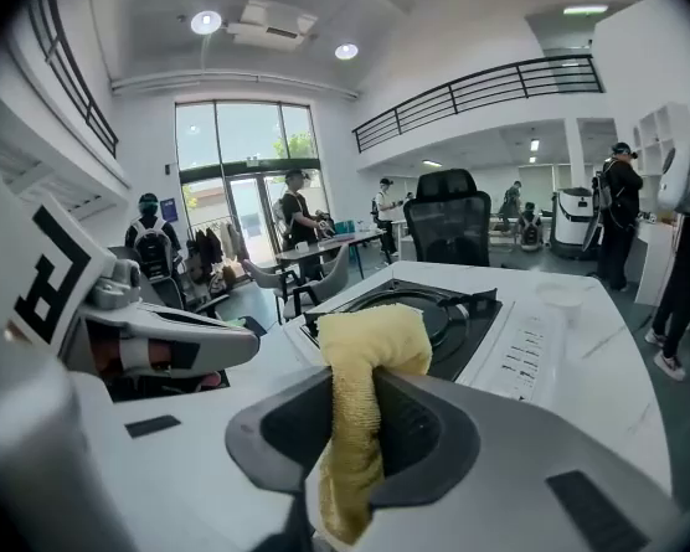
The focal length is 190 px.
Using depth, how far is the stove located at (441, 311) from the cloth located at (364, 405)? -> Looks like 0.192 meters.
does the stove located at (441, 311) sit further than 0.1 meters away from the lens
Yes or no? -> Yes.
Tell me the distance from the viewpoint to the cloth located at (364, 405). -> The depth is 0.082 meters.
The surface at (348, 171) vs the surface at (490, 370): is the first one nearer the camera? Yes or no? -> No.
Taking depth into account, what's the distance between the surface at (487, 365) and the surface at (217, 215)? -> Straight line: 4.737 meters.
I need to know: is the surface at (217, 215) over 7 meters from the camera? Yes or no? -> No.
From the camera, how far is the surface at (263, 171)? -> It's 3.997 meters away.
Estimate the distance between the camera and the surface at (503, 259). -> Maybe 2.374 meters.
